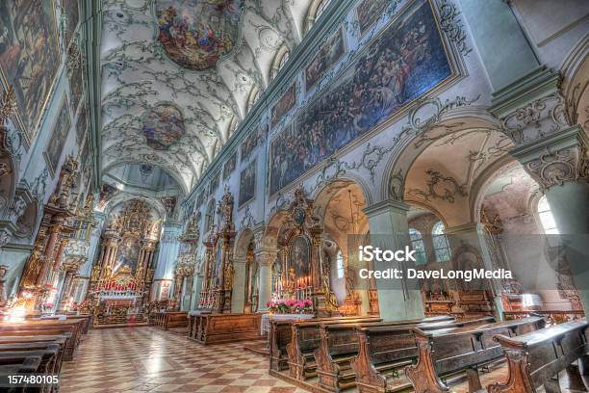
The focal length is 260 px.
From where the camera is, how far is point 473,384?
317cm

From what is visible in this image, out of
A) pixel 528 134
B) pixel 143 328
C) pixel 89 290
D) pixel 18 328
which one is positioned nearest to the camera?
pixel 528 134

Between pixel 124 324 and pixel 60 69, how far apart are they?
16686 mm

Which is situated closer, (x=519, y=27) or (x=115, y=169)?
(x=519, y=27)

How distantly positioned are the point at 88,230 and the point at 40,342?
24.6m

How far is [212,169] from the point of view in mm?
18672

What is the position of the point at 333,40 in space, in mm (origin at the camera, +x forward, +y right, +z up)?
(9039, 1339, 5338)

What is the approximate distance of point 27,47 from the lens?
5.55 m

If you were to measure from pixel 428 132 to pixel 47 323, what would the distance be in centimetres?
889

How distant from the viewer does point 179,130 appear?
19.6 metres

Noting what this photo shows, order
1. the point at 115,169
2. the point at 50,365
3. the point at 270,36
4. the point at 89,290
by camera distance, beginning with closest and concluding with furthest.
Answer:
the point at 50,365, the point at 270,36, the point at 89,290, the point at 115,169

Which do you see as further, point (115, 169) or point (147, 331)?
point (115, 169)

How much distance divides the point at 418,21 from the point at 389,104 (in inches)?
77.0

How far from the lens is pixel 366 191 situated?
646 cm

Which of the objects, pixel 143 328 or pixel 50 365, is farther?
pixel 143 328

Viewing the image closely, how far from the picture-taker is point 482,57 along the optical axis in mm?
4699

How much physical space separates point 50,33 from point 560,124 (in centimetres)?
1043

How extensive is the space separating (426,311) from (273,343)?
9.45 m

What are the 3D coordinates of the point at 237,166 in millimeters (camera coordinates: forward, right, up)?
(14859, -3233, 1712)

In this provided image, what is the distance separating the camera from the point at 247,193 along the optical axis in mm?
12805

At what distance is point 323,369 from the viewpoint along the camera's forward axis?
386 centimetres

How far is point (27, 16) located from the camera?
5.26 m

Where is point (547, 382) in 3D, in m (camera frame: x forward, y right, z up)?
(2.44, 2.34, -1.73)
